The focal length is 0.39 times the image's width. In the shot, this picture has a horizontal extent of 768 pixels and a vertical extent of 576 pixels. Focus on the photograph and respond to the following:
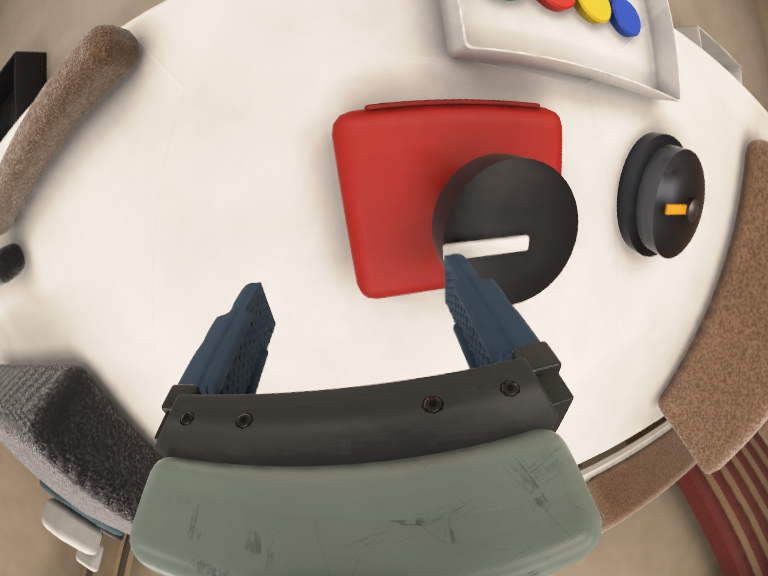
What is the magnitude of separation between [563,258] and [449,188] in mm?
92

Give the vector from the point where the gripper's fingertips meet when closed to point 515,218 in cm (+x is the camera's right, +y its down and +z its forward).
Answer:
(9.1, -4.2, 0.4)

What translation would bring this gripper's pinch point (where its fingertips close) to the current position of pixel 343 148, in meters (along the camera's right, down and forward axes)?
(-0.017, -0.112, 0.063)

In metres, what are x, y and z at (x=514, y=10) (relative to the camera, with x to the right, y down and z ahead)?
(0.139, -0.295, 0.193)

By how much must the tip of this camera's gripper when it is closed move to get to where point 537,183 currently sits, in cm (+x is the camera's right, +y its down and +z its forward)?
(10.4, -6.2, -0.4)

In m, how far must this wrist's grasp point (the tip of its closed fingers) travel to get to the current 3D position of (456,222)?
0.068

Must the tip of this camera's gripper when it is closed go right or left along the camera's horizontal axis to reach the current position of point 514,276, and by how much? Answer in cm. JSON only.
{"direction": "right", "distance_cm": 9.9}

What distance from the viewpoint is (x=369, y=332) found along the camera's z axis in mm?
378

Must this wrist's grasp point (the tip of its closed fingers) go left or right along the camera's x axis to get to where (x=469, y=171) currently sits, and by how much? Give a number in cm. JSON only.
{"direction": "right", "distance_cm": 6.5}

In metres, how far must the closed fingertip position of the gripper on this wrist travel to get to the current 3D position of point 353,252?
0.120

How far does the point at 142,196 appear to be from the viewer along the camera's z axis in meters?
0.255

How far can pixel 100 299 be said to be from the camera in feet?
1.009

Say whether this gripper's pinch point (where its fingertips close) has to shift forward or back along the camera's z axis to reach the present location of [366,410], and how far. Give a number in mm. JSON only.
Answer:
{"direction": "back", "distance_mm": 93}

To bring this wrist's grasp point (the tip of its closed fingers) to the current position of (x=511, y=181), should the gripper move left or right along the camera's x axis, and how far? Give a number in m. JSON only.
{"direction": "right", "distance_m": 0.086}

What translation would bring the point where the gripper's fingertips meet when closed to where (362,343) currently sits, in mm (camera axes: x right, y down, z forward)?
(-13, 71, 233)

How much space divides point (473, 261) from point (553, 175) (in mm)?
74

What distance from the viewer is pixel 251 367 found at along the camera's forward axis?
11.8cm

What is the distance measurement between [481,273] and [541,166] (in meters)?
0.075

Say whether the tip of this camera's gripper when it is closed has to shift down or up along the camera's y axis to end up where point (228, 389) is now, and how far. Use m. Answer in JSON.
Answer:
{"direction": "down", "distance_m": 0.036}

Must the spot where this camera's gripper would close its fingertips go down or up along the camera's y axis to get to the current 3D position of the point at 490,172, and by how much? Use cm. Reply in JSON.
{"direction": "up", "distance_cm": 6.5}
